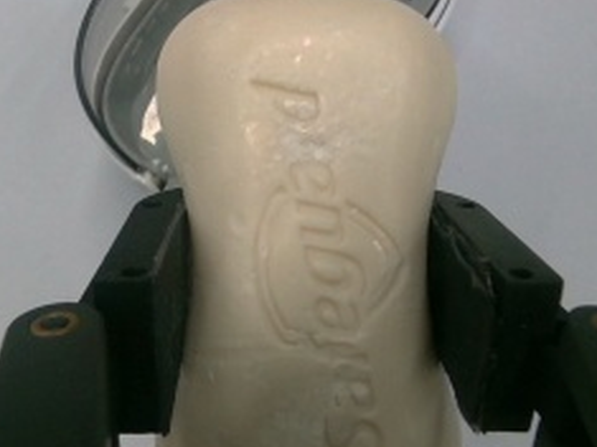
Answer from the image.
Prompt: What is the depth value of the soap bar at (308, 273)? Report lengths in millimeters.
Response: Close to 89 mm.

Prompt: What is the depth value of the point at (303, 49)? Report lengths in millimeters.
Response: Close to 90 mm.

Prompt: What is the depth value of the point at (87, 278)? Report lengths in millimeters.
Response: Close to 198 mm.

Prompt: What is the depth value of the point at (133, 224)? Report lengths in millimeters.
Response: Close to 92 mm.

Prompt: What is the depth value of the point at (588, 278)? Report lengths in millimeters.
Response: Close to 213 mm.

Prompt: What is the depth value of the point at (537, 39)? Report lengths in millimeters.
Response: Close to 228 mm.

